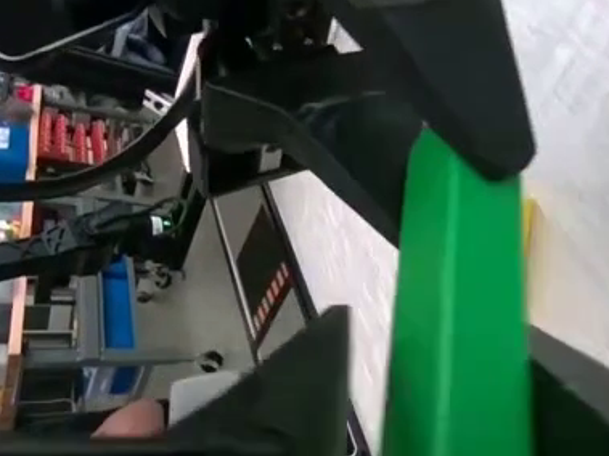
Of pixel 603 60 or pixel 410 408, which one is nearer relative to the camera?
pixel 410 408

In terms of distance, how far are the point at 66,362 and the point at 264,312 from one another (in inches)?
36.53

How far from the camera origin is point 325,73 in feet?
0.489

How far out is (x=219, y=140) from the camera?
156 mm

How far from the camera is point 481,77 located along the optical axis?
3.62 inches

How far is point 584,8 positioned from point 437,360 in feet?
0.764

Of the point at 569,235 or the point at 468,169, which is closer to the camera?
the point at 468,169

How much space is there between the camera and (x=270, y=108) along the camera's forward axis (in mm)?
140

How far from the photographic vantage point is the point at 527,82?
259 millimetres

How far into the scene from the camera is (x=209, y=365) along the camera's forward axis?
2622 millimetres

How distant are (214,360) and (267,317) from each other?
0.613 m

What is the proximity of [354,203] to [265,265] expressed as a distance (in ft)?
6.973

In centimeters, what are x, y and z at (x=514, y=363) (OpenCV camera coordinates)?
(3.1, 2.0, 7.3)

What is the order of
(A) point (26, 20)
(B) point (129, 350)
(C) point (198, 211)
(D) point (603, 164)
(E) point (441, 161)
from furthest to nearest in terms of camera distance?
1. (B) point (129, 350)
2. (C) point (198, 211)
3. (D) point (603, 164)
4. (A) point (26, 20)
5. (E) point (441, 161)

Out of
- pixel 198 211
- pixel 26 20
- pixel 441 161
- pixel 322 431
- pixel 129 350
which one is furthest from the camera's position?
pixel 129 350

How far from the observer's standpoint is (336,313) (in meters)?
0.098

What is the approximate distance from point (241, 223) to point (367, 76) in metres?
2.421

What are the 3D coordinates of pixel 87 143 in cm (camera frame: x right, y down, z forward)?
(-151.7, -59.5, 391.8)

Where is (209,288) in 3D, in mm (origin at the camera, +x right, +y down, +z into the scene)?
(-497, 324, 2882)

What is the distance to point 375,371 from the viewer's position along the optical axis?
0.354 metres

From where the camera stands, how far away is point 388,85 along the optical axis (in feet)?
0.482

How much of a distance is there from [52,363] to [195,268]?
920mm
